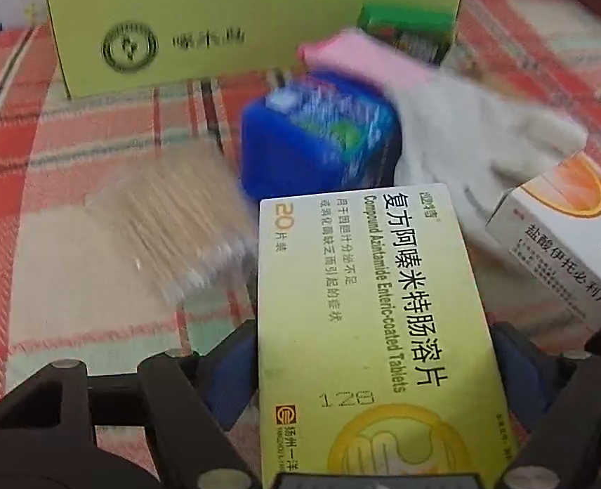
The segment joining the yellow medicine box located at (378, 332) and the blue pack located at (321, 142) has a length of 9 cm.
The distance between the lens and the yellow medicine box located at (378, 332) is 14 cm.
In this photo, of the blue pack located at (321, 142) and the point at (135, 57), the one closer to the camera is the blue pack located at (321, 142).
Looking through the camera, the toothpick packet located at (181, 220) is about 24 cm away.
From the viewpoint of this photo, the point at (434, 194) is 17 cm away.
